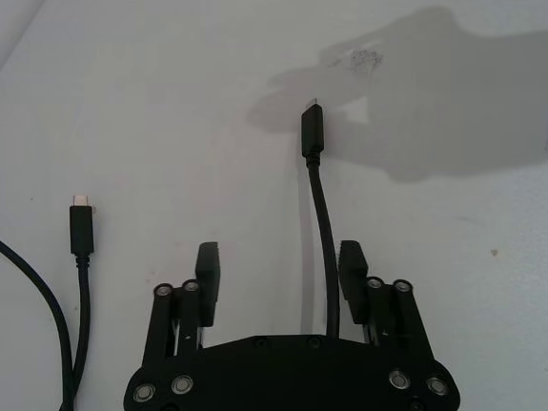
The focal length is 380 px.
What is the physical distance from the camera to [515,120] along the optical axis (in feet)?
0.652

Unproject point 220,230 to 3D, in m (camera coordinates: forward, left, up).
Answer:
(0.209, 0.030, -0.014)

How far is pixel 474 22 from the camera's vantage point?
226 mm

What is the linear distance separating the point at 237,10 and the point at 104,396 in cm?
26.2

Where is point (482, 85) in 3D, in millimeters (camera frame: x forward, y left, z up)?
(210, -116, 66)

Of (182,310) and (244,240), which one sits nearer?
(182,310)

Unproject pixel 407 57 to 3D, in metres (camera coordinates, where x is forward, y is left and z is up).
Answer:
(0.225, -0.079, 0.088)

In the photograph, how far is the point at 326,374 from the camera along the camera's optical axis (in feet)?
0.352

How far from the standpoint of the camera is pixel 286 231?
20.2 centimetres

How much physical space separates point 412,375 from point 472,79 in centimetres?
17.4

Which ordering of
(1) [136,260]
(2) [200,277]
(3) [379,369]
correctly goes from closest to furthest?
(3) [379,369] → (2) [200,277] → (1) [136,260]

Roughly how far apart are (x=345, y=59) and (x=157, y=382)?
8.10 inches

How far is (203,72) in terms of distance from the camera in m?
0.254

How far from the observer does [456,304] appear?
0.556 ft

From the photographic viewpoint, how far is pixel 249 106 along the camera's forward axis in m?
0.236

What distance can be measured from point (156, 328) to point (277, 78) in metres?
0.170

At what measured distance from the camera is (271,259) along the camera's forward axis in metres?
0.198

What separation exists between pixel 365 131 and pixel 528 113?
0.084m

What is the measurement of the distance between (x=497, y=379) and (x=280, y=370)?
0.106 meters

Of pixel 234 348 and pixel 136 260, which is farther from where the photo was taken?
pixel 136 260

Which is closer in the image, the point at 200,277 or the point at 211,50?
the point at 200,277

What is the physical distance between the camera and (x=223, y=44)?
26.1 centimetres

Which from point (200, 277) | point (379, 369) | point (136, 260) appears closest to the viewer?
point (379, 369)
